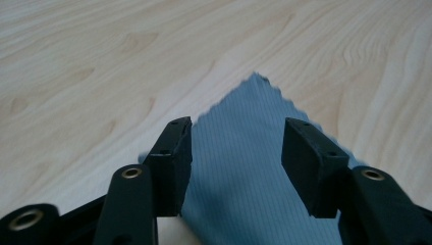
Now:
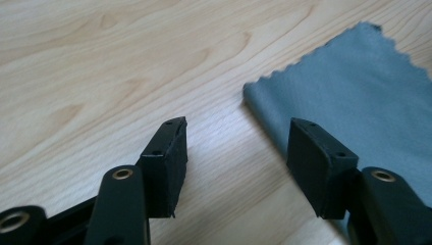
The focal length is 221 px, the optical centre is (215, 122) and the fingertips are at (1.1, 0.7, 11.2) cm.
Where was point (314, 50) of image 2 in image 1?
[211, 107]
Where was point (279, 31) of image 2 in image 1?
[182, 91]
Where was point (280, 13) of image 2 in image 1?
[183, 73]
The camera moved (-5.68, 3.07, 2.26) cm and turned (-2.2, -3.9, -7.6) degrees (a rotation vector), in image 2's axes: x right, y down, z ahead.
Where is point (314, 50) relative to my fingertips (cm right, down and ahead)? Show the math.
Same point in image 1: (211, 107)
Lens distortion: small
With the camera's turn undone = (211, 107) rotated by (2.2, 3.9, 7.6) degrees = (229, 99)
Parallax in x = 229 - 314 = -85 px
Pixels from centre = 229 - 215 = 14 px
Depth = (focal length * move right - pixels from centre * move ahead) / parallax = (221 * (-5.68) - 14 * 2.26) / (-85) = (-1255.28 - 31.64) / (-85) = -1286.92 / (-85) = 15.1 cm
Right of the camera = (x - centre x) * depth / focal length = (314 - 215) * 15.1 / 221 = 6.8 cm
Down from the camera = (y - centre y) * depth / focal length = (50 - 122) * 15.1 / 221 = -4.9 cm
Offset = (right, down, depth) - fingertips = (6.8, -4.9, 15.1) - (1.1, 0.7, 11.2) = (5.7, -5.6, 3.9) cm
Would closing now pinch that exact spot? no
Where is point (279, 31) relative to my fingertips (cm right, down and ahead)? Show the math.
Same point in image 1: (182, 91)
Lens distortion: small
With the camera's turn undone = (182, 91) rotated by (2.2, 3.9, 7.6) degrees = (202, 79)
Parallax in x = 202 - 279 = -77 px
Pixels from centre = 202 - 215 = -13 px
Depth = (focal length * move right - pixels from centre * move ahead) / parallax = (221 * (-5.68) - (-13) * 2.26) / (-77) = (-1255.28 - (-29.38)) / (-77) = -1225.9 / (-77) = 15.9 cm
Right of the camera = (x - centre x) * depth / focal length = (279 - 215) * 15.9 / 221 = 4.6 cm
Down from the camera = (y - centre y) * depth / focal length = (31 - 122) * 15.9 / 221 = -6.5 cm
Offset = (right, down, depth) - fingertips = (4.6, -6.5, 15.9) - (1.1, 0.7, 11.2) = (3.5, -7.2, 4.7) cm
Would closing now pinch that exact spot? no
